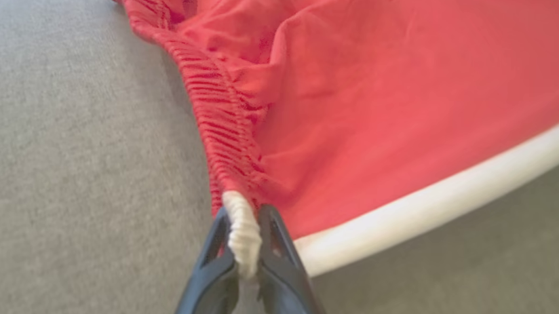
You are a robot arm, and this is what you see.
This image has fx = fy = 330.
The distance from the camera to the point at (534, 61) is 8.2 in.
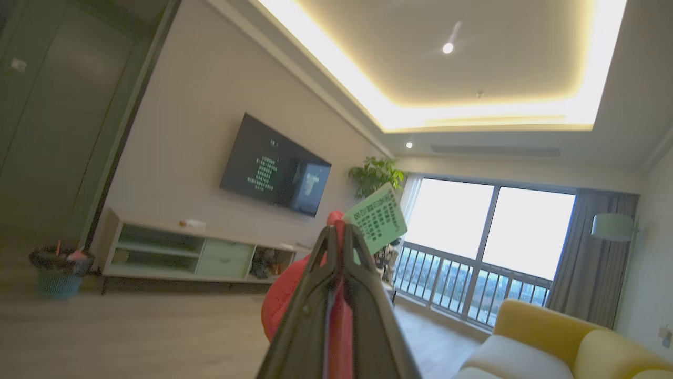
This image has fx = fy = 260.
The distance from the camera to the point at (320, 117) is 123.4 in.
